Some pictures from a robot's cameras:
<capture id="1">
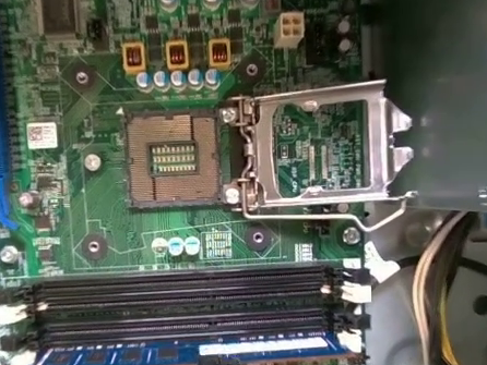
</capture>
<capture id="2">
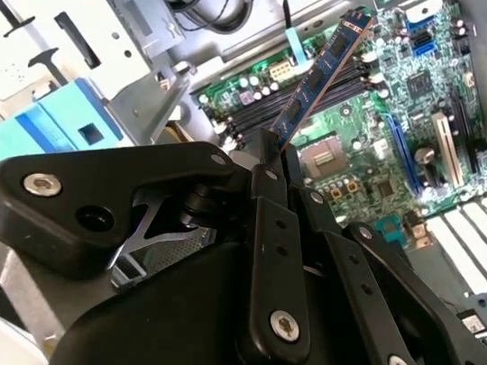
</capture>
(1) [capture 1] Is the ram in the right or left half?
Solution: left
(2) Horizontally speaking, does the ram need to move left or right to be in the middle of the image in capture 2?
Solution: left
